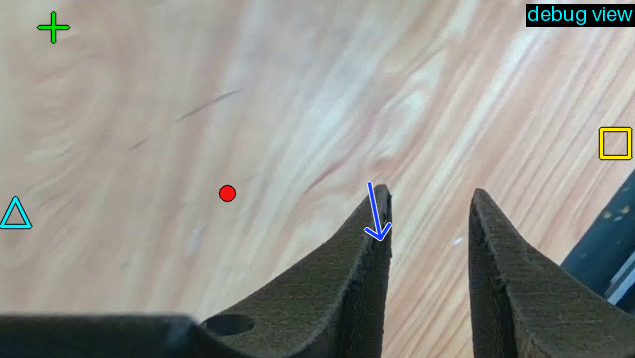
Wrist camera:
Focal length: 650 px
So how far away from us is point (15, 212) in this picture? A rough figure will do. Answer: around 9 inches
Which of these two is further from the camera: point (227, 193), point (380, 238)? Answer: point (227, 193)
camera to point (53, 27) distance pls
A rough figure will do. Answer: around 7 inches
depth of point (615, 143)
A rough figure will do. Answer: around 7 inches
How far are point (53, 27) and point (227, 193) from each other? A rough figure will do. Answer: around 3 inches
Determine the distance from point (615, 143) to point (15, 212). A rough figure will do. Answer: around 7 inches
